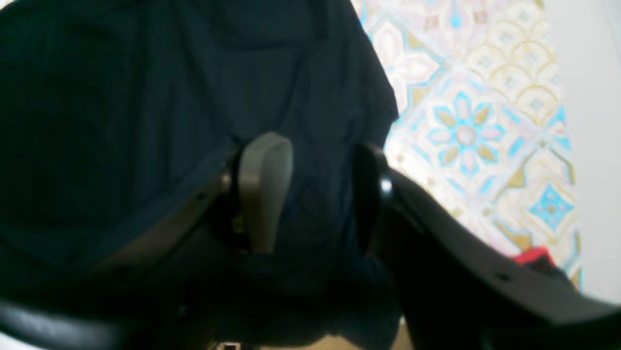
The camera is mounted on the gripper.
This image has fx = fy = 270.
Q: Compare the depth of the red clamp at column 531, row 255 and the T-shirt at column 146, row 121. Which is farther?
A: the T-shirt
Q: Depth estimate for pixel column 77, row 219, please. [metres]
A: 0.253 m
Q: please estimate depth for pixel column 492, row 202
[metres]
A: 0.227 m
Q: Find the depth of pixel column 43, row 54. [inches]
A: 10.8 in
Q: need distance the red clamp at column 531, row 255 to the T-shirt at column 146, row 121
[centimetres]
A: 36.5 cm
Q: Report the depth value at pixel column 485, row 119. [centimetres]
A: 23.6 cm
